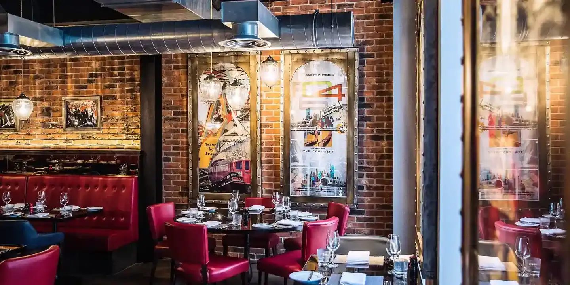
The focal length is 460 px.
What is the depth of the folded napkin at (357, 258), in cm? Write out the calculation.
Edge pixels: (346, 257), (369, 257)
Physical size ≈ 14.6 cm
Size in pixels = 369 - 346 = 23 px
Distance = focal length * physical size / size in pixels = 460 * 14.6 / 23 = 292.0 cm
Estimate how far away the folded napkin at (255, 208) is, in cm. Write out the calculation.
Edge pixels: (248, 207), (265, 208)
Physical size ≈ 19.3 cm
Size in pixels = sqrt((265 - 248)^2 + (208 - 207)^2) = 17 px
Distance = focal length * physical size / size in pixels = 460 * 19.3 / 17 = 522.2 cm
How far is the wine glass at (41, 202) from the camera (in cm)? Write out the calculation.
Edge pixels: (41, 190), (40, 212)
Physical size ≈ 25.8 cm
Size in pixels = sqrt((41 - 40)^2 + (212 - 190)^2) = 22 px
Distance = focal length * physical size / size in pixels = 460 * 25.8 / 22 = 539.5 cm
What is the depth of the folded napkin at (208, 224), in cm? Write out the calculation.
Edge pixels: (196, 224), (221, 223)
Physical size ≈ 24.0 cm
Size in pixels = sqrt((221 - 196)^2 + (224 - 223)^2) = 25 px
Distance = focal length * physical size / size in pixels = 460 * 24.0 / 25 = 441.6 cm
